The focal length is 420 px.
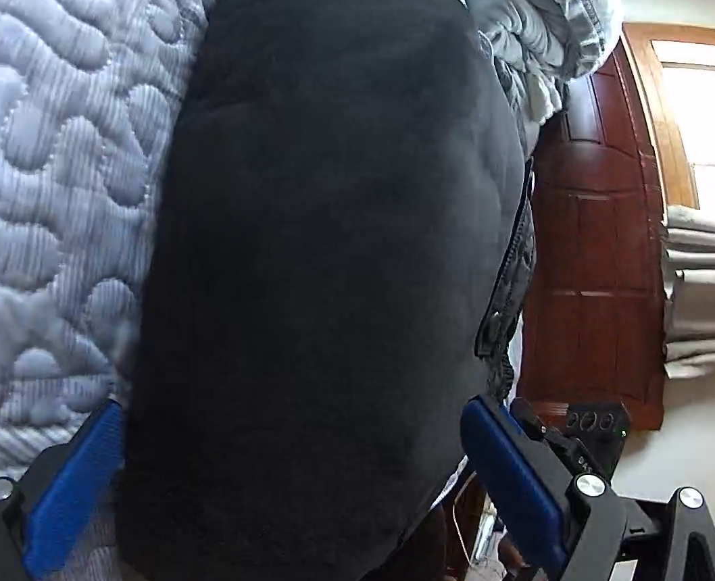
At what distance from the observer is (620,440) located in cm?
34.7

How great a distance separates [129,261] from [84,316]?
0.075 ft

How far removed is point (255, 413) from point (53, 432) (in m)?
0.060

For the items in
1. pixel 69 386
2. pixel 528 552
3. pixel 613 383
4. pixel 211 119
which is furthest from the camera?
pixel 613 383

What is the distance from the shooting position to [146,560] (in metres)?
0.097

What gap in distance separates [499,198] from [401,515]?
129mm

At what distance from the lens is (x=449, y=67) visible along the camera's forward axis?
4.80 inches

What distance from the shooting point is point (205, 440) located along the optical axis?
0.102m

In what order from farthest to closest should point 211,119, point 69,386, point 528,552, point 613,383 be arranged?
point 613,383 > point 211,119 > point 69,386 > point 528,552

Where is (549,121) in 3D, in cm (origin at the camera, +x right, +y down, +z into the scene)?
(75.0, -62.5, 136.7)

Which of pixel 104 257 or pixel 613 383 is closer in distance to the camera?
pixel 104 257

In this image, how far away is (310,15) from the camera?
0.118 metres

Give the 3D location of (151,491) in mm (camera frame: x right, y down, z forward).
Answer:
(-59, 61, 102)

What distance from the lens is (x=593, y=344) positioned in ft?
4.102

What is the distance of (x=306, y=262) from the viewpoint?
0.106m

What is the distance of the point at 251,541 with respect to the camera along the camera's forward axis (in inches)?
3.89

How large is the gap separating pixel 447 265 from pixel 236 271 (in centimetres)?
6.0

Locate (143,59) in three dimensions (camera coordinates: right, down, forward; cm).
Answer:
(-6.8, -7.7, 10.7)

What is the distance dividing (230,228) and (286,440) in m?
0.059

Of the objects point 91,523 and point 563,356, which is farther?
point 563,356

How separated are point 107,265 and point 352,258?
0.231 ft

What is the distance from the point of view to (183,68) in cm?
12.6
